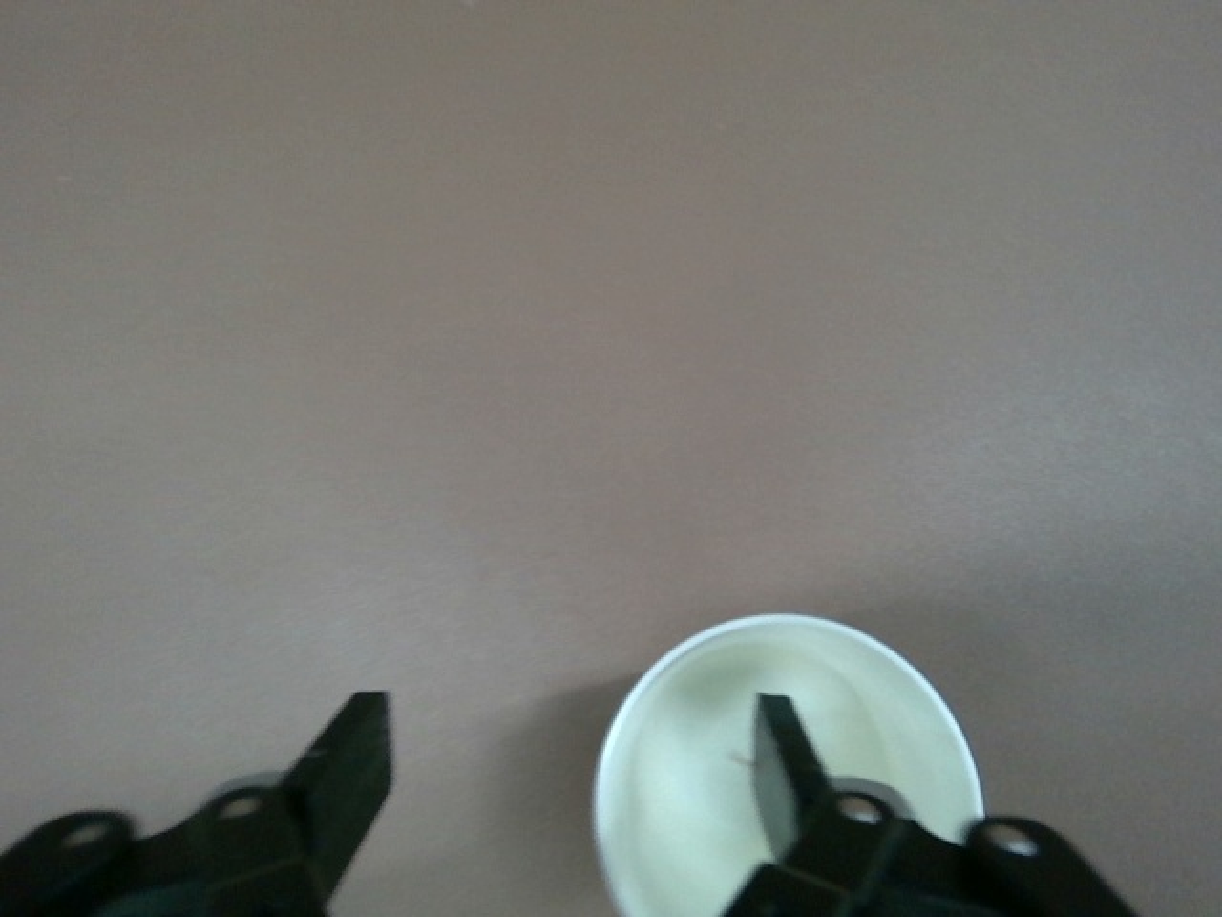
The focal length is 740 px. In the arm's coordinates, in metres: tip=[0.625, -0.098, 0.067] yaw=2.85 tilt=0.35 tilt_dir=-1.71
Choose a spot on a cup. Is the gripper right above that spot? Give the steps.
Cup: at (707, 763)
Spot straight below the gripper: (599, 720)
Error right in the image ~ 0.034 m
Error up in the image ~ -0.012 m
Image right, in the arm's axes = (cos(yaw), sin(yaw)) = (cos(2.85), sin(2.85)) = (-0.958, 0.287)
Image up, in the arm's axes = (-sin(yaw), cos(yaw)) = (-0.287, -0.958)
Move = error right * image right + error up * image up = 0.034 * (-0.958, 0.287) + (-0.012) * (-0.287, -0.958) = (-0.029, 0.021) m
Goal = tip + move = (0.625, -0.098) + (-0.029, 0.021) = (0.596, -0.077) m
Distance to move = sqrt((-0.029)**2 + 0.021**2) = 0.036 m
Lined up (within 0.02 m)? 0.036 >= 0.02, so no
